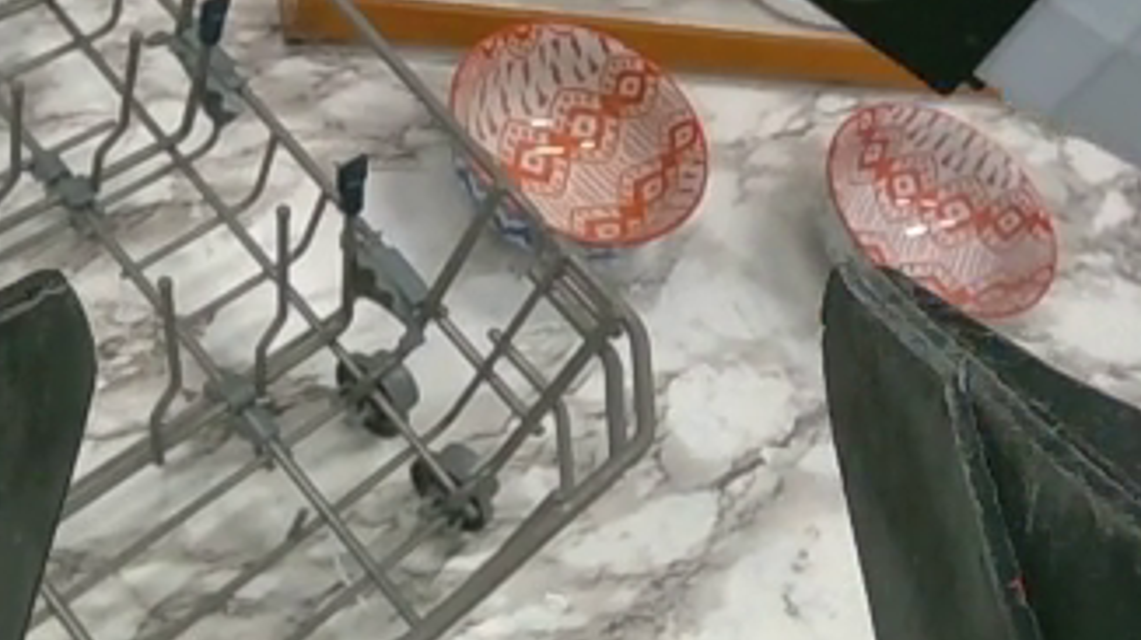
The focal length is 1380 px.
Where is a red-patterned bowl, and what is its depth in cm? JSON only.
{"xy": [589, 127], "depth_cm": 64.1}
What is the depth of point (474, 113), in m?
0.611
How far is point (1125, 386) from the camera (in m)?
0.683
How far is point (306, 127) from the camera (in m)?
0.614
